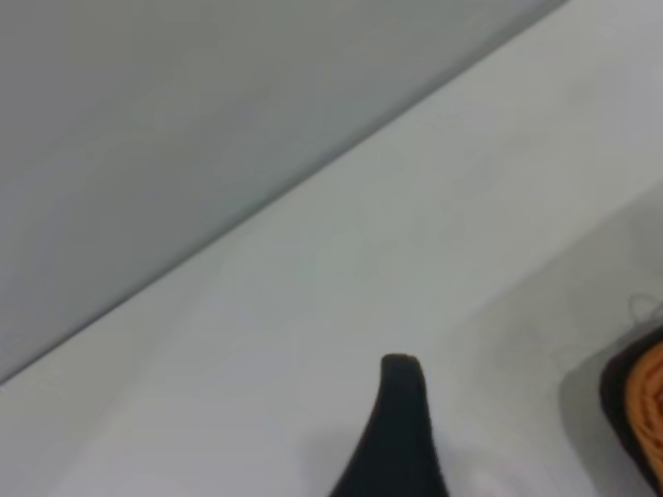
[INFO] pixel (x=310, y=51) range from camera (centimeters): 43.2
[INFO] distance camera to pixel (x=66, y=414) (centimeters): 51.0
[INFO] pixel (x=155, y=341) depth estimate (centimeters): 52.1
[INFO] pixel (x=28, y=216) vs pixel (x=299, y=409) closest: pixel (x=28, y=216)
